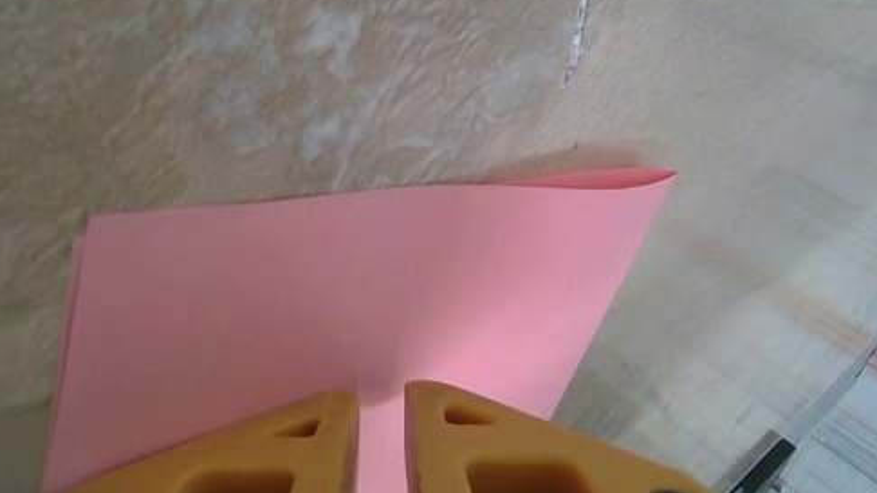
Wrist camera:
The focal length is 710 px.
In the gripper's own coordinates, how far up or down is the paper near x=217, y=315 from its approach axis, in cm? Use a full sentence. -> To line the gripper up with the paper in its own frame, it must move 2.8 cm up.
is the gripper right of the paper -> yes
